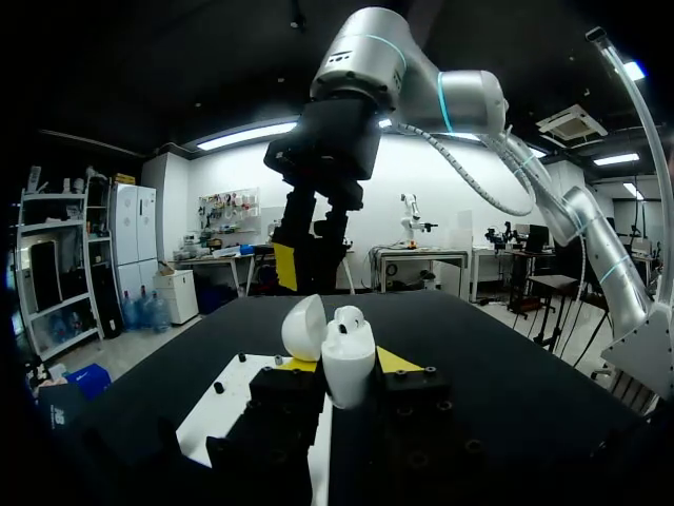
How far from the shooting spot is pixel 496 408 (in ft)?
0.562

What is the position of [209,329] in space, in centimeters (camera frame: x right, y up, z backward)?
(-31.6, -14.1, -40.2)

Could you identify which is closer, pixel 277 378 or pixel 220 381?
pixel 277 378

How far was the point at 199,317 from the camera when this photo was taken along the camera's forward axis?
2.285m

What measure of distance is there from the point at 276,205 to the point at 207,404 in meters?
3.122

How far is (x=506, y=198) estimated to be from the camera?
2970mm

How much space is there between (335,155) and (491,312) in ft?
9.366

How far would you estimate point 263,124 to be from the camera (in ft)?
8.054

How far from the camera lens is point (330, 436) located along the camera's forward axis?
162 mm

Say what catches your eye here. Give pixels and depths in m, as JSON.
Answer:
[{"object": "open earbud case", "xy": [349, 364], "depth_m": 0.097}]

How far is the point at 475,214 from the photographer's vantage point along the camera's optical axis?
117.39 inches

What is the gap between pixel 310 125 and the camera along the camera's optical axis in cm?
16.4

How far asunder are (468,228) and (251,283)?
9.558ft

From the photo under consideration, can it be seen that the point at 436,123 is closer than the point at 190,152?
Yes

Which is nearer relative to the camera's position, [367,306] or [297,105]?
[367,306]

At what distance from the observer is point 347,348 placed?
0.343 feet

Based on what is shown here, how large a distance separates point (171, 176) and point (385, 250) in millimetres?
3538

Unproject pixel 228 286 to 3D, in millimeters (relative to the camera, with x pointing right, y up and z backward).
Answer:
(-1768, -293, -2798)
